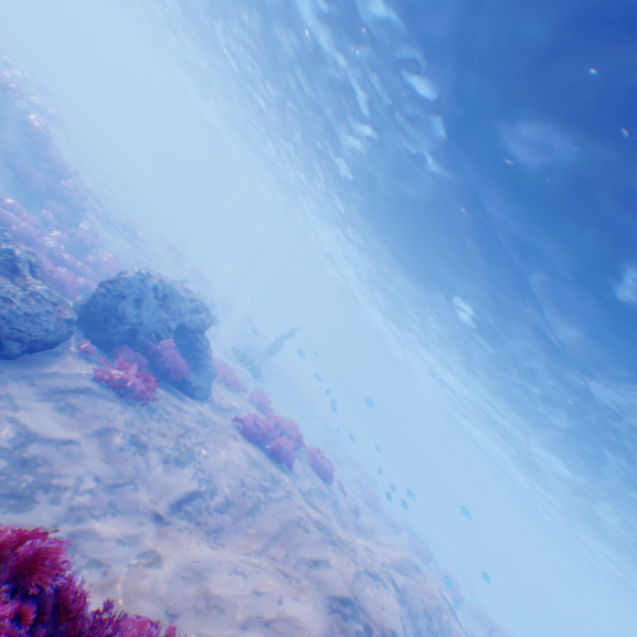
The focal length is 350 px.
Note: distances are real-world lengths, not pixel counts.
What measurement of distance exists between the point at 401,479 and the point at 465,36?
7195 centimetres

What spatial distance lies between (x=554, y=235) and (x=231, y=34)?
23.1 metres

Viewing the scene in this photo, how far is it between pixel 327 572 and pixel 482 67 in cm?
1208

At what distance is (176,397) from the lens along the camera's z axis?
9703 mm

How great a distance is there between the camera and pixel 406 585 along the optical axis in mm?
8731

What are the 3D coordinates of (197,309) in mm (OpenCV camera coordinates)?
(-4325, -296, 12730)

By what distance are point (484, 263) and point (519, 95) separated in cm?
752

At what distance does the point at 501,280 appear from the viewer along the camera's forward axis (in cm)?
1491

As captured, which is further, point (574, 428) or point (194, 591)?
point (574, 428)

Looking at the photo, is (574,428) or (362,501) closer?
(574,428)

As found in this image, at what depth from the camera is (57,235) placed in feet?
51.0

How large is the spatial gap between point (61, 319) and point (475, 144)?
12.2 metres

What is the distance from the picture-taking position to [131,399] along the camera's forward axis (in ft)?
26.3

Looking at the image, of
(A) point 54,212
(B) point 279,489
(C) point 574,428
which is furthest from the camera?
(C) point 574,428

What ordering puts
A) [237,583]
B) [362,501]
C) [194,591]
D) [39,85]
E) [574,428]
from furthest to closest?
[39,85] → [362,501] → [574,428] → [237,583] → [194,591]

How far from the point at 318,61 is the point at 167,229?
85.0 ft

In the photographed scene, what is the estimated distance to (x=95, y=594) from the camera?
4.03 metres

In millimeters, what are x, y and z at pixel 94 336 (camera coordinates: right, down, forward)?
(-5915, 482, 9471)

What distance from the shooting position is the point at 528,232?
11.6 m

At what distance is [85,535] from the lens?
484 centimetres

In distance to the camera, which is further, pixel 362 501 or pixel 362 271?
pixel 362 271

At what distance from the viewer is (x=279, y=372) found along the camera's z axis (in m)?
37.8

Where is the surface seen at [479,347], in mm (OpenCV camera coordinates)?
(10298, 1860, 22262)
